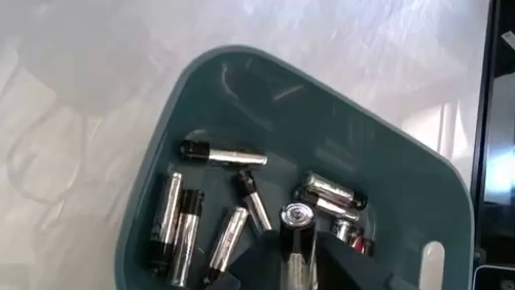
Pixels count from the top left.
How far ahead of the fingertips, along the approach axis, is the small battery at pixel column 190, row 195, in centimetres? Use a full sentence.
To be level with the small battery at pixel column 190, row 195, the gripper must still advance 4.6 centimetres.
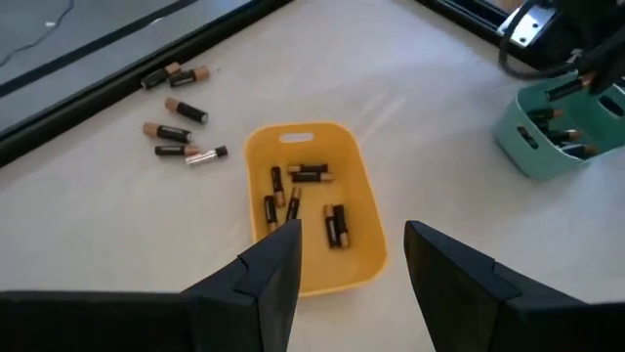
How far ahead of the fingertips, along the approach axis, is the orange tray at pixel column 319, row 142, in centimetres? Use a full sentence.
To be level with the orange tray at pixel column 319, row 142, the gripper must still advance 21.7 centimetres.
